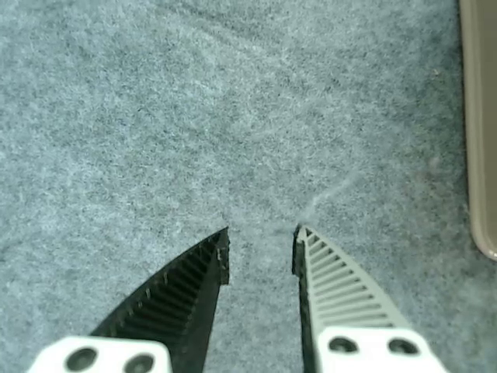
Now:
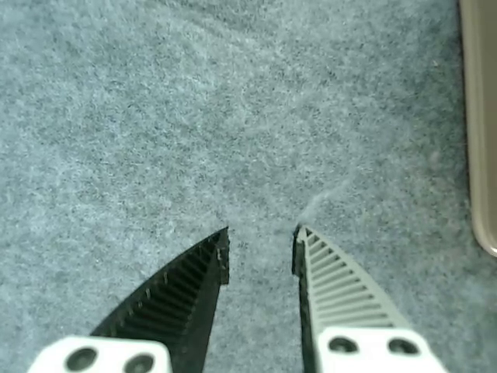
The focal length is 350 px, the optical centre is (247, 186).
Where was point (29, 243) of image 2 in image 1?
[40, 241]
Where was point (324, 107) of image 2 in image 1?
[328, 113]
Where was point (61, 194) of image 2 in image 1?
[72, 194]
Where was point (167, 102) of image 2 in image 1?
[176, 106]
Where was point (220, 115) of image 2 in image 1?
[226, 119]
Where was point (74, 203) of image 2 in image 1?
[85, 203]
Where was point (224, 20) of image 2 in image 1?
[232, 28]
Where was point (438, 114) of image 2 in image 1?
[438, 121]
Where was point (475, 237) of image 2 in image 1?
[473, 240]
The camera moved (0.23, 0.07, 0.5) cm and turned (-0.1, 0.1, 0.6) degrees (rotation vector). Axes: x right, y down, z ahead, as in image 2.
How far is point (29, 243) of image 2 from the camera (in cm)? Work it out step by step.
Same point in image 1: (40, 241)
Lens distortion: small
Corrected for the turn = (40, 241) rotated by (0.1, -0.1, -0.6) degrees = (40, 243)
Parallax in x = 40 - 29 = 11 px
Pixels from centre = 40 - 247 = -207 px
Depth = (focal length * move right - pixels from centre * move ahead) / parallax = (350 * 0.23 - (-207) * 0.5) / 11 = (80.5 - (-103.5)) / 11 = 184 / 11 = 16.7 cm
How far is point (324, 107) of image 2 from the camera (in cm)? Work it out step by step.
Same point in image 1: (328, 113)
Lens distortion: small
Corrected for the turn = (328, 113) rotated by (0.1, -0.1, -0.6) degrees = (327, 112)
Parallax in y = 112 - 107 = 5 px, too small to triangulate
Estimated depth: about 15.3 cm
